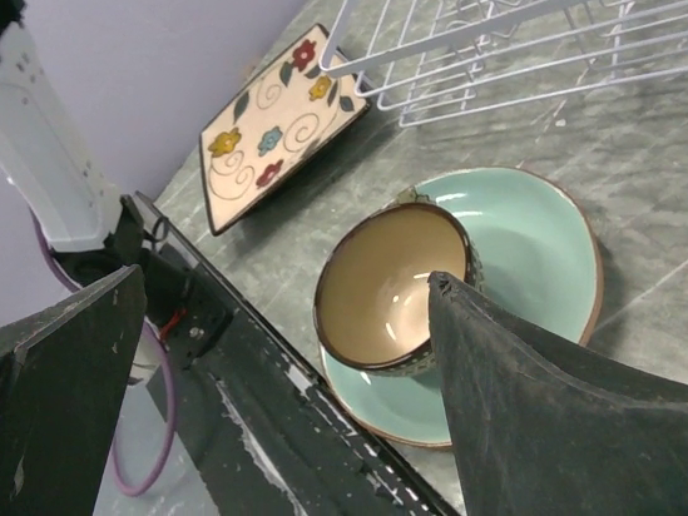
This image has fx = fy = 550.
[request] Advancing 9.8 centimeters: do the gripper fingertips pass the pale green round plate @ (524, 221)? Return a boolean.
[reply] False
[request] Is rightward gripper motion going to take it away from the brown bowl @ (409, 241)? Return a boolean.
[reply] False
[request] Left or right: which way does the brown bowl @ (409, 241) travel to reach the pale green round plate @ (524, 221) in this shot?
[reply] Right
